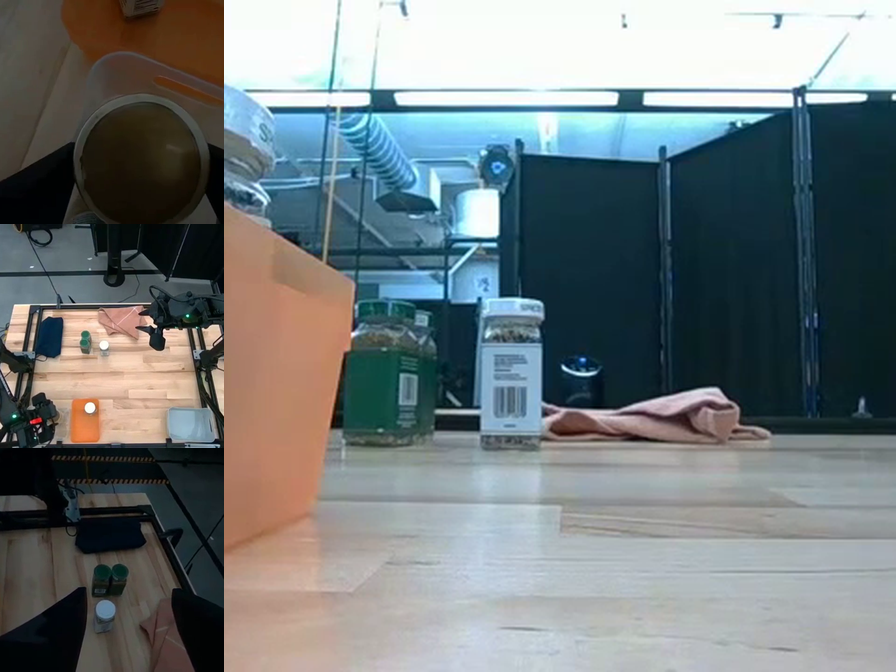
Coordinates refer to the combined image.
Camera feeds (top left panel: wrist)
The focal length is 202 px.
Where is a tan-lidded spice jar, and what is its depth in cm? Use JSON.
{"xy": [142, 158], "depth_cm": 8.7}
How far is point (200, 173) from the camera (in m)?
0.086
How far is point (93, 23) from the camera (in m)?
0.209
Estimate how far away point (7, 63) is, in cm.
20.4
